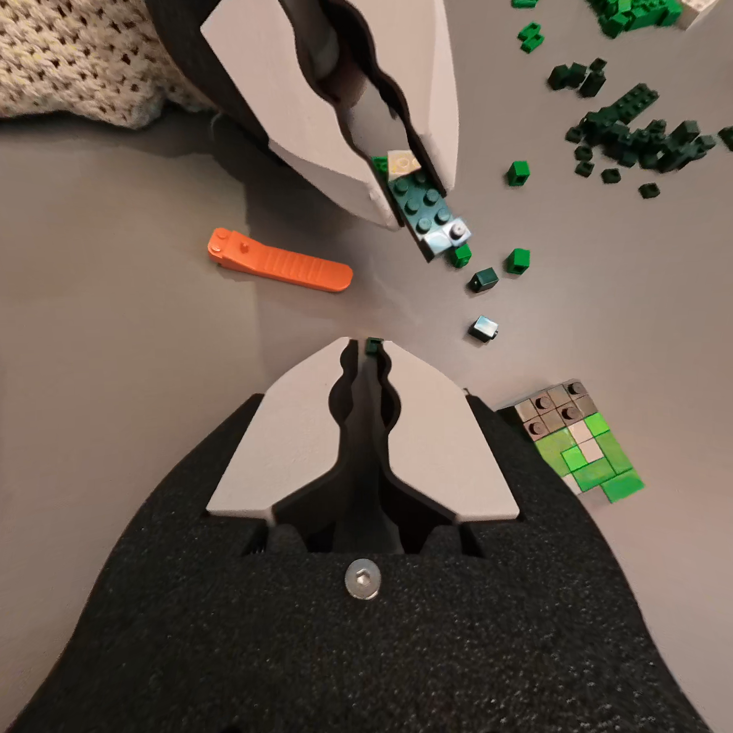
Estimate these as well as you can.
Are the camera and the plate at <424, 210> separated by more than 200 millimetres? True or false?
false
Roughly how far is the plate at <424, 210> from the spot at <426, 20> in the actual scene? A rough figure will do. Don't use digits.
fifty-one millimetres
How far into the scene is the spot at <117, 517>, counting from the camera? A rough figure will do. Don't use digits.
one hundred twenty-nine millimetres
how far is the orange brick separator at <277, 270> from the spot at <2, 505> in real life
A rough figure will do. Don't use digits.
one hundred fifty-four millimetres
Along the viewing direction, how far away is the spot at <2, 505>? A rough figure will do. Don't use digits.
one hundred twenty-nine millimetres
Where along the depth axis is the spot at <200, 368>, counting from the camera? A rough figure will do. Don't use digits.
one hundred forty-seven millimetres
